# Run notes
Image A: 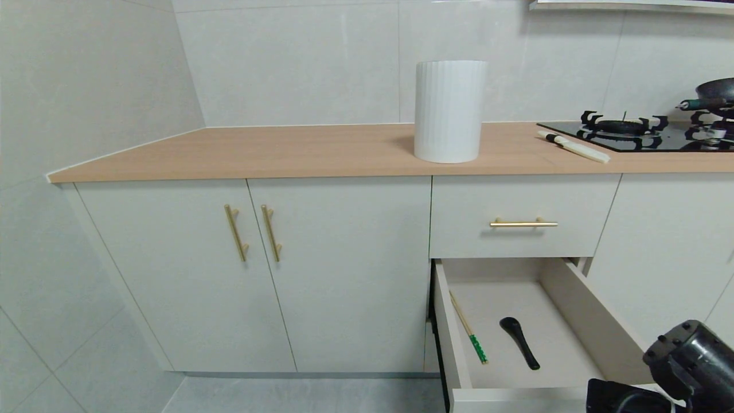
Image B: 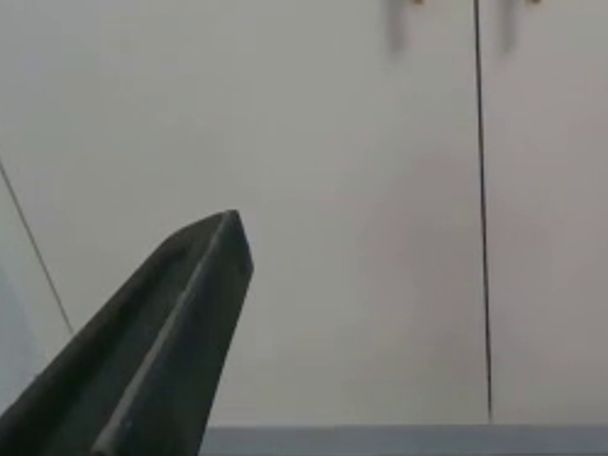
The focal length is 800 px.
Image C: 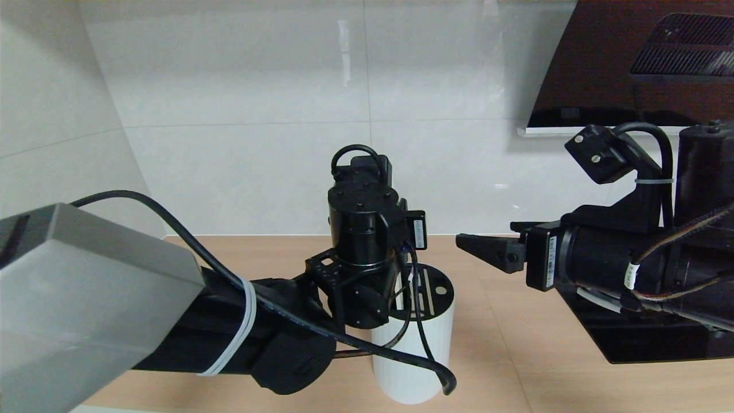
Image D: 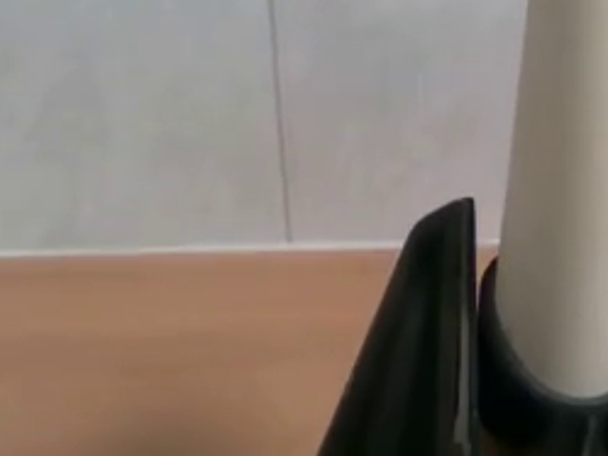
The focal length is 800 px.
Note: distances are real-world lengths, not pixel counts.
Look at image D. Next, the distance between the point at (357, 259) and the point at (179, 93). roughly 0.191m
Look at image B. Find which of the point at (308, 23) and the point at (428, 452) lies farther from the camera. The point at (428, 452).
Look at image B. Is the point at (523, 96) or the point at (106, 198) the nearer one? That's the point at (523, 96).
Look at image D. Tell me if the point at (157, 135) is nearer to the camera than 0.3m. No.
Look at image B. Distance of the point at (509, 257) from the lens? Maybe 0.694m.
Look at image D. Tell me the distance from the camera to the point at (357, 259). I'd estimate 0.678m.
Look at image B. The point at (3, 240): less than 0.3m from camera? No.
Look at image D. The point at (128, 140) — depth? The point at (128, 140) sits about 0.684m away.
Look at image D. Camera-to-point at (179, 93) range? It's 0.658m away.
